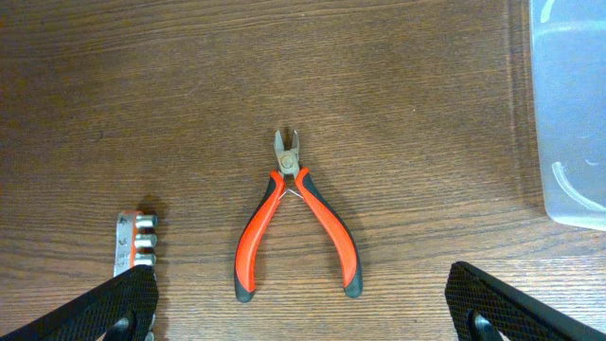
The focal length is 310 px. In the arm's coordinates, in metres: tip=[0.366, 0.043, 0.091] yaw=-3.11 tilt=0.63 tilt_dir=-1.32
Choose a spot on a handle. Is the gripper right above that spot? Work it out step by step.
Handle: pixel (335, 227)
Going straight down, the gripper lands at: (327, 250)
Offset right in the image ≈ 0.006 m
Offset up in the image ≈ 0.015 m
Image right, in the arm's axes = (cos(yaw), sin(yaw)) = (cos(-3.11), sin(-3.11)) = (-1.000, -0.032)
Image up, in the arm's axes = (-sin(yaw), cos(yaw)) = (0.032, -1.000)
Move = offset right × image right + offset up × image up = 0.006 × (-1.000, -0.032) + 0.015 × (0.032, -1.000) = (-0.006, -0.015) m
New position = tip + move = (0.366, 0.043) + (-0.006, -0.015) = (0.360, 0.028) m
Distance to move = √((-0.006)² + (-0.015)²) = 0.016 m
Lined up (within 0.02 m)? 0.016 < 0.02, so yes
